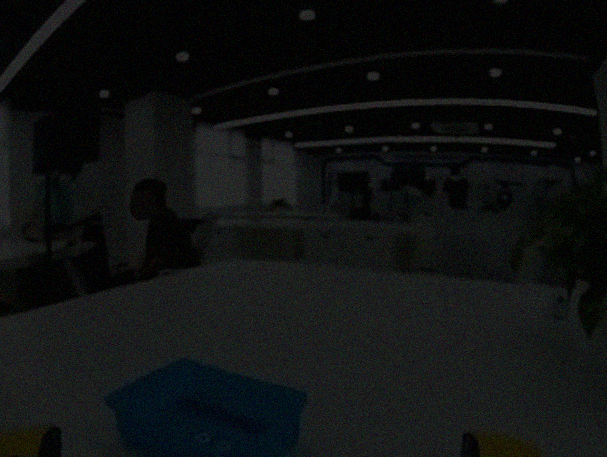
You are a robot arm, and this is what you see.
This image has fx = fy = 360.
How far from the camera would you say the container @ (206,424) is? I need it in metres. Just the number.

0.32

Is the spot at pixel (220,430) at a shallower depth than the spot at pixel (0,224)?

Yes.

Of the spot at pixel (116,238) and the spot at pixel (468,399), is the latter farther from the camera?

No.

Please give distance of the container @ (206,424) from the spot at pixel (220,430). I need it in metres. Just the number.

0.02

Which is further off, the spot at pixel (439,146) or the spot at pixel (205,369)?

spot at pixel (439,146)

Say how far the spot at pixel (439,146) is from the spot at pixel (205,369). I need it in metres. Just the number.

5.36

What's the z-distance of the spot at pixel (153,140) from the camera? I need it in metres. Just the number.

3.82

